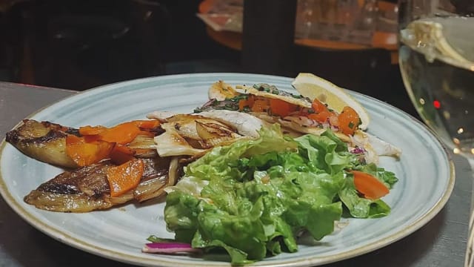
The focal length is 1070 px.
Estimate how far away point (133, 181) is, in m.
0.679
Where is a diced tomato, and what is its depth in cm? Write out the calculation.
Location: (369, 185)
Opposite edges: (350, 171), (384, 195)
Span in pixels = sqrt((384 - 350)**2 + (195 - 171)**2) = 42 px
Real span ~ 2.6 cm
Distance from the camera = focal length * real span / span in pixels = 1070 * 2.6 / 42 = 66.2 cm
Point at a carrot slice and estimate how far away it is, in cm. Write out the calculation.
Location: (87, 150)
Opposite edges: (66, 147), (109, 152)
Span in pixels = sqrt((109 - 66)**2 + (152 - 147)**2) = 43 px
Real span ~ 2.9 cm
Distance from the camera = focal length * real span / span in pixels = 1070 * 2.9 / 43 = 72.2 cm
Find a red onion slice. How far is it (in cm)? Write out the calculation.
Location: (169, 248)
Opposite edges: (141, 248), (200, 249)
Span in pixels = sqrt((200 - 141)**2 + (249 - 248)**2) = 59 px
Real span ~ 3.3 cm
Distance from the camera = focal length * real span / span in pixels = 1070 * 3.3 / 59 = 59.8 cm
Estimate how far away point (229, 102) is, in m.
0.798
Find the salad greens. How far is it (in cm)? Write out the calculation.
Location: (269, 195)
Opposite edges: (164, 215), (391, 173)
Span in pixels = sqrt((391 - 164)**2 + (215 - 173)**2) = 231 px
Real span ~ 13.7 cm
Distance from the camera = focal length * real span / span in pixels = 1070 * 13.7 / 231 = 63.5 cm
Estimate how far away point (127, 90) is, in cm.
83.7
